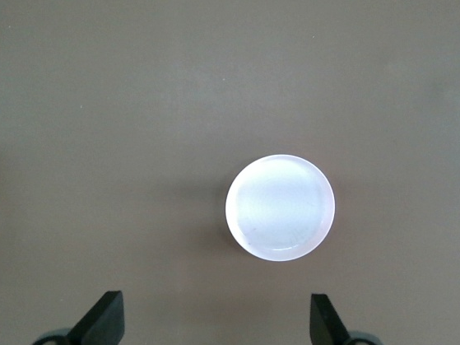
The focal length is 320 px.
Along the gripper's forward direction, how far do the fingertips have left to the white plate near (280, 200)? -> Something like 0.388 m.
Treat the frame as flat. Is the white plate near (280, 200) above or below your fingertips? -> In the frame, the white plate near (280, 200) is above the fingertips.
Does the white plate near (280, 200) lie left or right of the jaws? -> Right, as far as I can tell.
